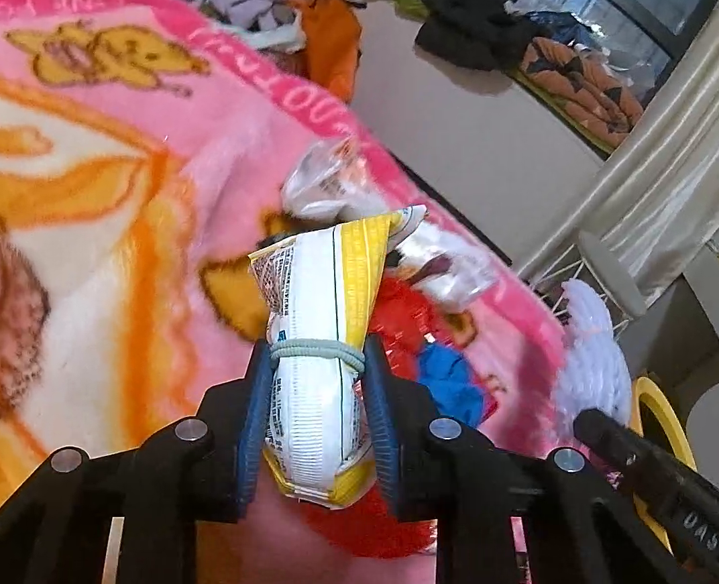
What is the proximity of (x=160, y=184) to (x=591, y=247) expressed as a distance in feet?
4.18

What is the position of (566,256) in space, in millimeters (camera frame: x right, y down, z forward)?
(686, -102, 1238)

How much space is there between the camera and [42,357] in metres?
0.12

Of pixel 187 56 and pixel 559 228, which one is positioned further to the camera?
pixel 559 228

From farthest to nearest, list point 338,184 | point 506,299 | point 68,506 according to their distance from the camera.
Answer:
1. point 506,299
2. point 338,184
3. point 68,506

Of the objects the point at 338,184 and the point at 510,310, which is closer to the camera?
the point at 338,184

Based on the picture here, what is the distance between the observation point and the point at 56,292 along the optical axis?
0.472 ft

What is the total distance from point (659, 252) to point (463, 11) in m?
1.15

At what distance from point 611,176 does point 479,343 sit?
1113 millimetres

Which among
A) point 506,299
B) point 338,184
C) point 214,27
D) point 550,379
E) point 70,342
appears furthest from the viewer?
point 214,27

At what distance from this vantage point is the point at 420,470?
75mm

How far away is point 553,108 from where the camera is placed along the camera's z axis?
1283 mm

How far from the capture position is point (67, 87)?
9.57 inches

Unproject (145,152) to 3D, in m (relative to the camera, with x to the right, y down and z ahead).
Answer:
(-0.146, -0.095, 0.245)

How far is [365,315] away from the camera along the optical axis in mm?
122

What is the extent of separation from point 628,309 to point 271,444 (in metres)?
1.26

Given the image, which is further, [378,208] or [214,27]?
[214,27]

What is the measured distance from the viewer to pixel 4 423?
0.10 m

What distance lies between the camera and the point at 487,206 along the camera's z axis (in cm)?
156.8

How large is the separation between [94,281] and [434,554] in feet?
0.67

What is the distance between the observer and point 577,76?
1196mm

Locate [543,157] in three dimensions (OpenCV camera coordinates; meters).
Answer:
(0.700, -0.482, 1.376)

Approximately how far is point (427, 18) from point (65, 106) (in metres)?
1.53
